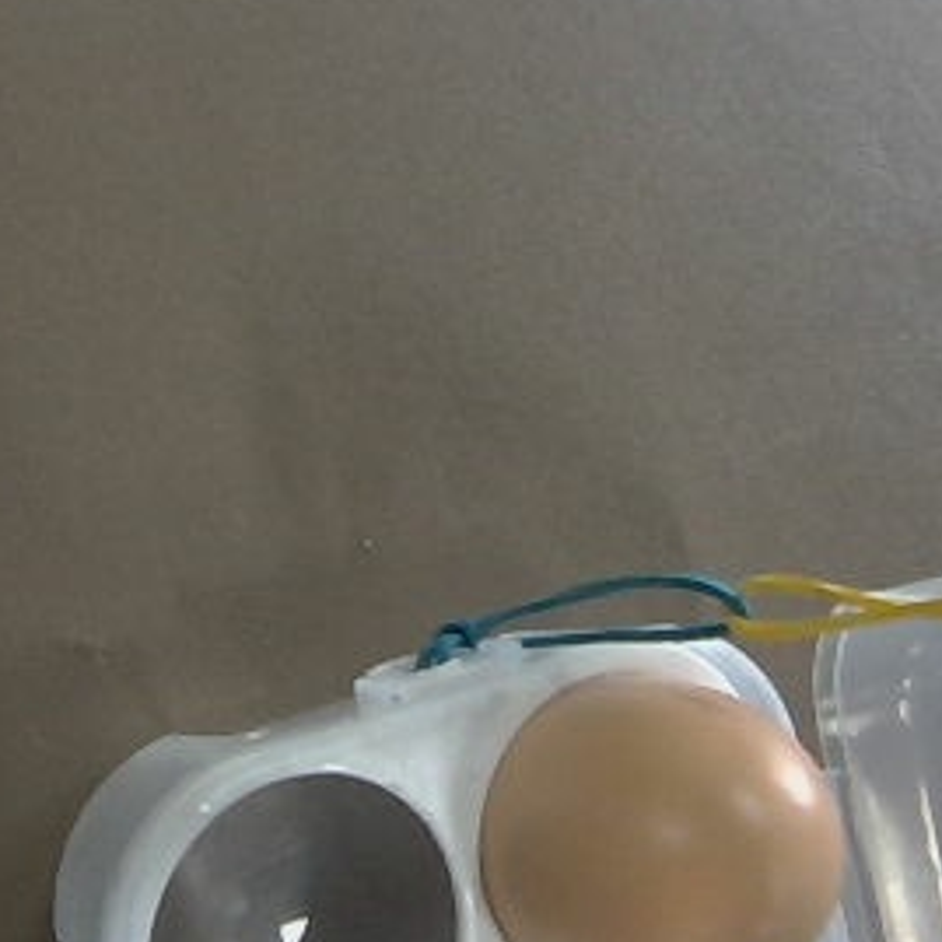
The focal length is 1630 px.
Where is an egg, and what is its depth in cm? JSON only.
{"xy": [663, 838], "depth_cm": 20.5}
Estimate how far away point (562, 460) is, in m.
0.263
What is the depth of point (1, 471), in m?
0.224
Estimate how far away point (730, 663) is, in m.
0.229
